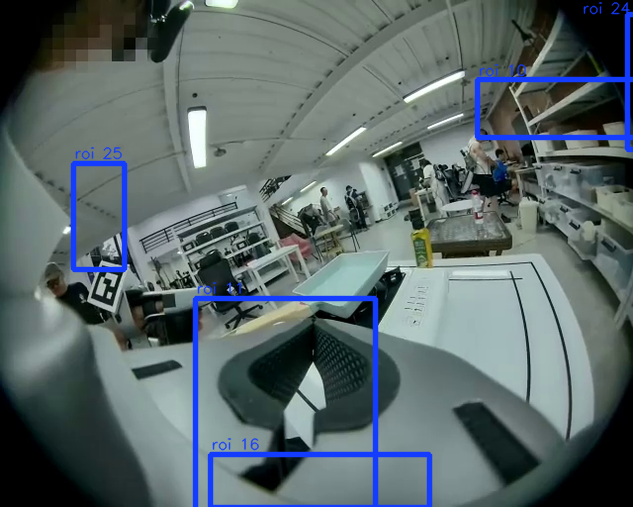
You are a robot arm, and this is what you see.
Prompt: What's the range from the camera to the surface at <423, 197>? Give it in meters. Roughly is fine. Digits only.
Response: 3.9

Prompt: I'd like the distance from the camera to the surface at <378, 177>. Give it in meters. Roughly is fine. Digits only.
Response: 5.3

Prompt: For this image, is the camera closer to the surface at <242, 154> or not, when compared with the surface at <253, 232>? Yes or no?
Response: Yes.

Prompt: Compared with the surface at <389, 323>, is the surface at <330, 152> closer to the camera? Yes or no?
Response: No.

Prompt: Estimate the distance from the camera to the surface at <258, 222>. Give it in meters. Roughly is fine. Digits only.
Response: 3.6

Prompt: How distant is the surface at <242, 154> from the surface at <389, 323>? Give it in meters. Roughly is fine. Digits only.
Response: 3.9

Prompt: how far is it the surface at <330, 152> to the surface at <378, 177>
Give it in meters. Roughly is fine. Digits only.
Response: 2.7

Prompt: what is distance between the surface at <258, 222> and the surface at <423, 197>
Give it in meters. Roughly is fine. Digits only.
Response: 4.9

